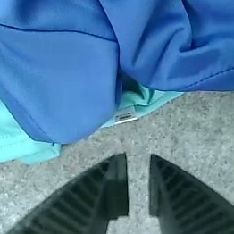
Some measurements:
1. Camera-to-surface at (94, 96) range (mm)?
214 mm
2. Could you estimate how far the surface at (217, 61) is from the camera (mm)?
219 mm
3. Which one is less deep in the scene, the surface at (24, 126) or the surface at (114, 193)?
the surface at (114, 193)
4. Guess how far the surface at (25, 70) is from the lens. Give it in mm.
209 mm
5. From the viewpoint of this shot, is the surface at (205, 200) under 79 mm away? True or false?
false
